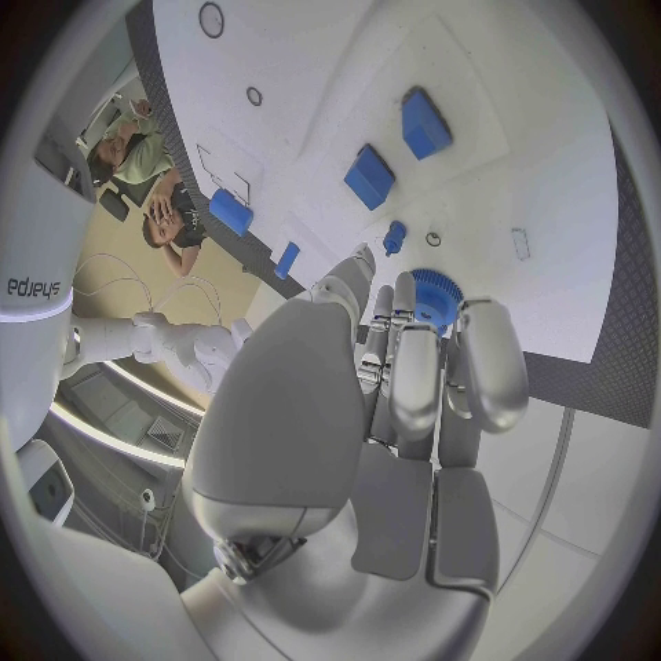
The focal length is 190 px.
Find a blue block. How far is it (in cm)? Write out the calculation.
Position in the image: (368, 178)
Opposite edges: (355, 161), (386, 196)
Span in pixels = √((386 - 355)² + (196 - 161)²) = 47 px
Actual span ≈ 2.1 cm
Distance = focal length × actual span / span in pixels = 190 × 2.1 / 47 = 8.5 cm
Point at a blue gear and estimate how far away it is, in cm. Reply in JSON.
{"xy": [437, 296], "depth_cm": 14.1}
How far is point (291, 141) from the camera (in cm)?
9.7
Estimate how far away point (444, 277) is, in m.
0.133
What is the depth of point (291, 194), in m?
0.154
